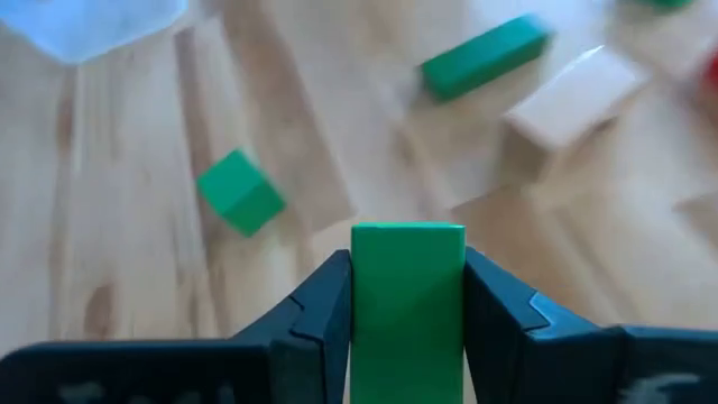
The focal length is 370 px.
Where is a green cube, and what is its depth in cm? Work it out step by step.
Pixel: (239, 192)
Edge pixels: (215, 164), (264, 222)
Size in pixels = sqrt((264 - 215)**2 + (222 - 164)**2) = 76 px
Physical size ~ 4.1 cm
Distance from the camera = focal length * physical size / size in pixels = 370 * 4.1 / 76 = 20.0 cm
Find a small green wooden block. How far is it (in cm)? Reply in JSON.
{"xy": [408, 294], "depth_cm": 9.1}
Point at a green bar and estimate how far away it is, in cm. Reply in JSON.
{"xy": [484, 56], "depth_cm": 21.3}
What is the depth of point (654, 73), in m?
0.20
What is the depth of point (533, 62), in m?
0.22
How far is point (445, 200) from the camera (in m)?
0.19
